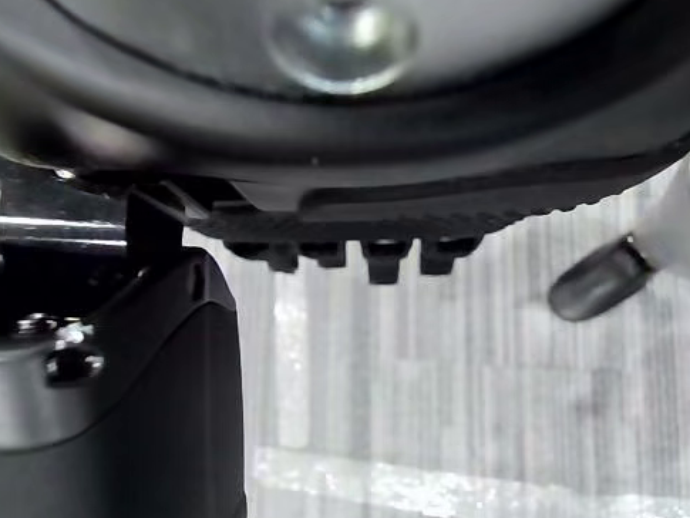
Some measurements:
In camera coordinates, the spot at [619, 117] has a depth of 0.057 m.
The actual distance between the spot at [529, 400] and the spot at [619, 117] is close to 0.596 m.
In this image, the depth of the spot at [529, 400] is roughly 0.575 m.
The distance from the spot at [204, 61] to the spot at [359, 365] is 0.595 m.
